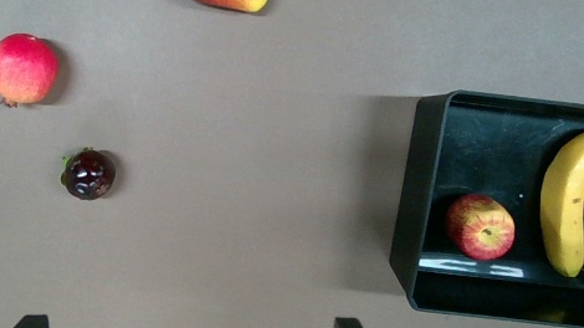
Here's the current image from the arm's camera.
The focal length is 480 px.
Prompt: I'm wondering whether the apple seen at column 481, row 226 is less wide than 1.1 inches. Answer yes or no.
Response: No.

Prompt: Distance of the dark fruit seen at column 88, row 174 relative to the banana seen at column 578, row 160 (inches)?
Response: 22.5 inches.

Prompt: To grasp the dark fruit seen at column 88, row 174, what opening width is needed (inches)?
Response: 2.3 inches.

